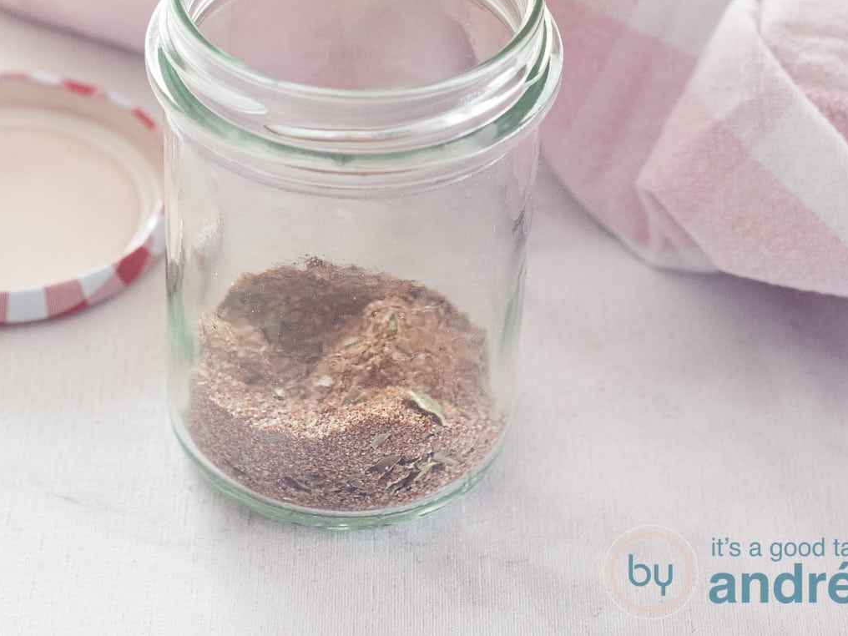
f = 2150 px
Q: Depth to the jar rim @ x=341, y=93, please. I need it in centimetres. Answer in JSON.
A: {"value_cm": 41.3}
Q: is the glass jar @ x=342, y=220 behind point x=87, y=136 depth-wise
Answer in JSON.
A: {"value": false}
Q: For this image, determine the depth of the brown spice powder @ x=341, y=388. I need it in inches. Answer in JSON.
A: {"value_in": 17.5}
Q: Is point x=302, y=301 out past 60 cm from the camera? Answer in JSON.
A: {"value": false}
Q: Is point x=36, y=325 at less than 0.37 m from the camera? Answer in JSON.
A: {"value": false}
